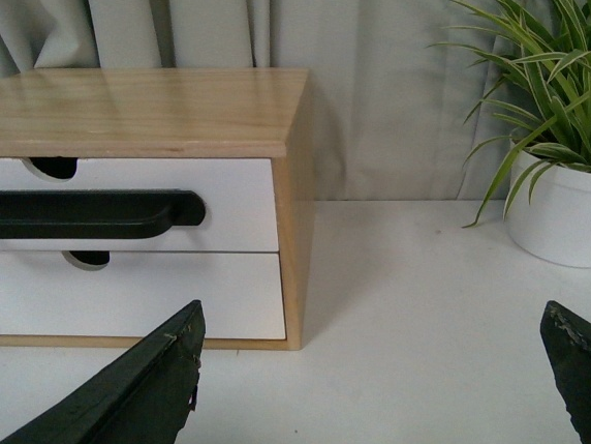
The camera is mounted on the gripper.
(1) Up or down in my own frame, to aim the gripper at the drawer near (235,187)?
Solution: down
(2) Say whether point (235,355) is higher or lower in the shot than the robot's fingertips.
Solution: lower
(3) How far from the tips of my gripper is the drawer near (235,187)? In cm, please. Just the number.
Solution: 21.5
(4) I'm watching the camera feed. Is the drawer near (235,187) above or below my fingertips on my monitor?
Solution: above
